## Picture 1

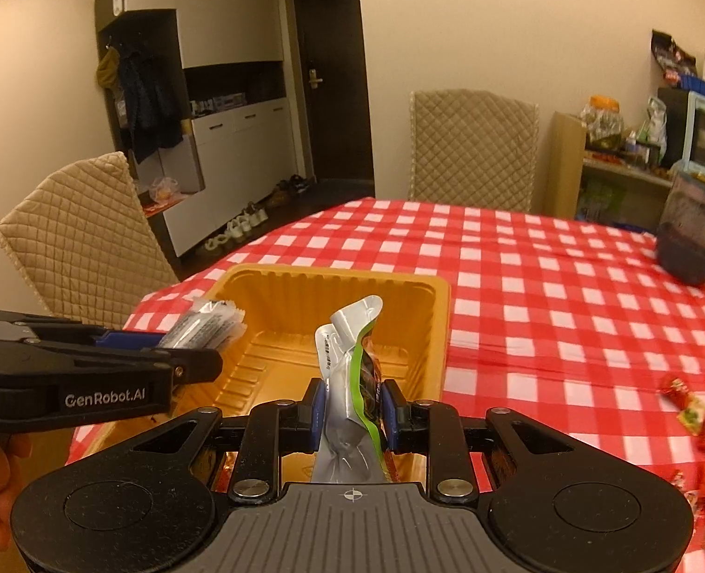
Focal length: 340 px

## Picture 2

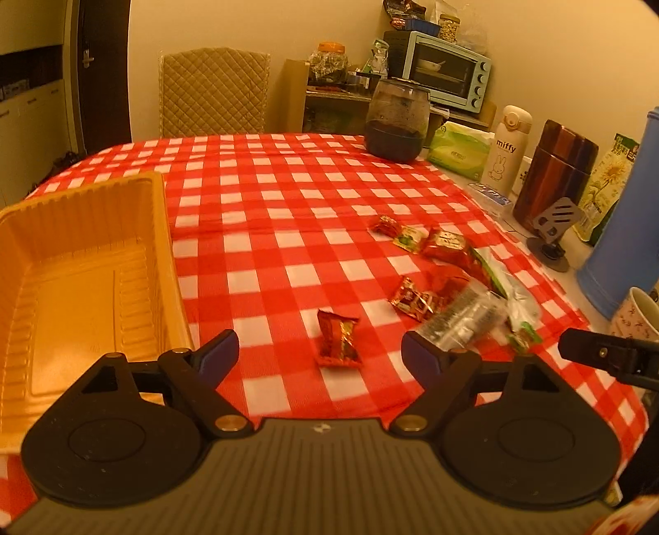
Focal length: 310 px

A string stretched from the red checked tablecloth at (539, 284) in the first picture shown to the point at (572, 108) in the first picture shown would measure 109.4cm.
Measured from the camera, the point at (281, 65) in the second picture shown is 119.2cm away.
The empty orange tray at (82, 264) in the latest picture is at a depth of 25.4cm.
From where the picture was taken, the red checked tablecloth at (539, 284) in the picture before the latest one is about 39.1cm away.
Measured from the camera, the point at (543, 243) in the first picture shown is 48.1cm away.
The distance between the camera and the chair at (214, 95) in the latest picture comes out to 101.8cm.
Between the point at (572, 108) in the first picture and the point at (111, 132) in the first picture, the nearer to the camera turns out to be the point at (572, 108) in the first picture.
